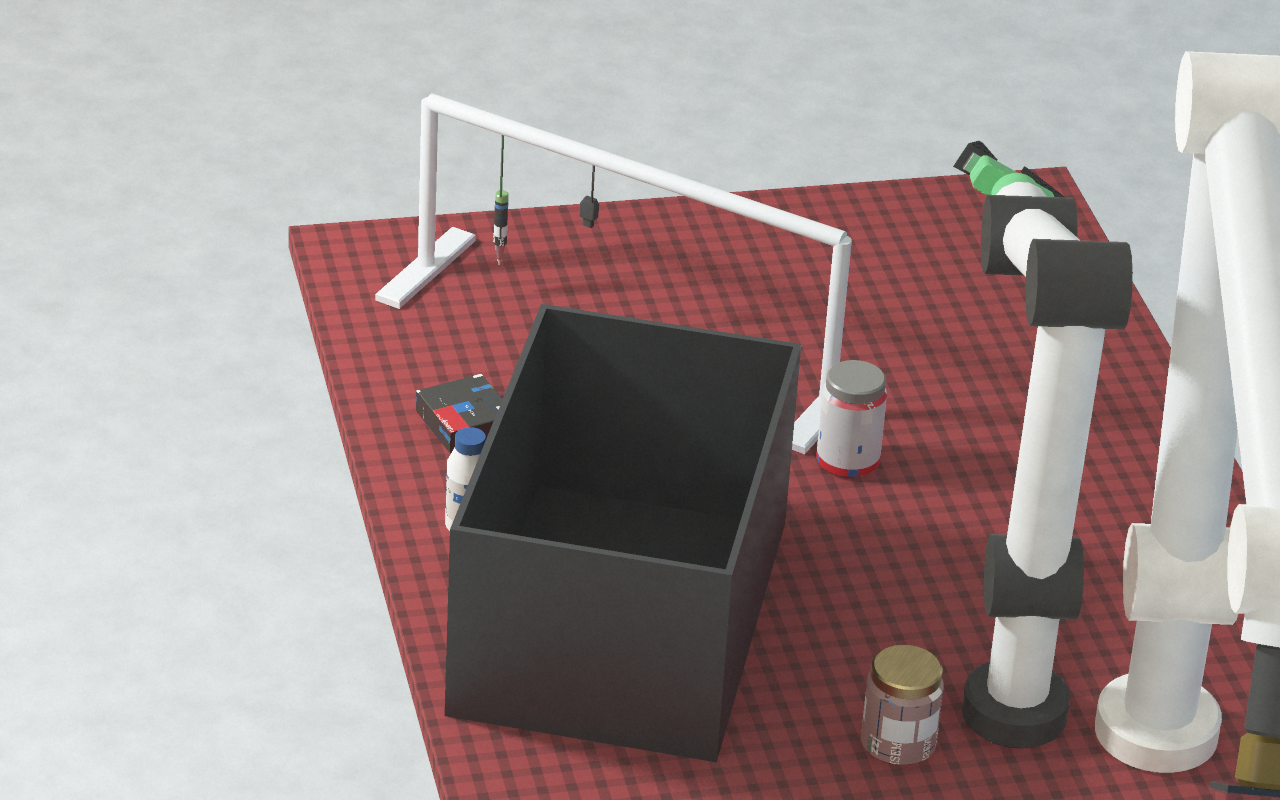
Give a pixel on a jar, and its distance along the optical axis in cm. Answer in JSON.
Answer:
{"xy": [852, 419], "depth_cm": 399.0}

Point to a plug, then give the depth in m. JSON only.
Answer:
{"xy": [589, 211], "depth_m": 4.150}

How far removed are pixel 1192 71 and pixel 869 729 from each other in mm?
699

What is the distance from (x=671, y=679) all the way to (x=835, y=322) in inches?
22.70

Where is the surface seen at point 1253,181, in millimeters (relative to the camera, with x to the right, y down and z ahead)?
(522, -186, 3354)

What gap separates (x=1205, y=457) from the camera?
353.2 centimetres

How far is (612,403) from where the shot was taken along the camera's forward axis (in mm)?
3920

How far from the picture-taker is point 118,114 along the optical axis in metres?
6.222

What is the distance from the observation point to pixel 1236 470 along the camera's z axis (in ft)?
13.403

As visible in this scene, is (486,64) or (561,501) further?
(486,64)

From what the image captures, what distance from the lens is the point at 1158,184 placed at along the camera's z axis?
6210 mm

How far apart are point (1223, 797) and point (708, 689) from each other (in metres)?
0.589

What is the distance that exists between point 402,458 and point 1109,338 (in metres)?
0.801

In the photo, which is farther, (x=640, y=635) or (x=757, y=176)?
(x=757, y=176)

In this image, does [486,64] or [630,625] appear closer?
[630,625]

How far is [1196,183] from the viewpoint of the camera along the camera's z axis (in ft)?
11.309

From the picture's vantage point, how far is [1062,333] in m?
3.428

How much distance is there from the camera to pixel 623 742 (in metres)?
3.672

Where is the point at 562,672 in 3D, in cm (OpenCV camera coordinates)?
(-7.2, 25.1, 363.9)
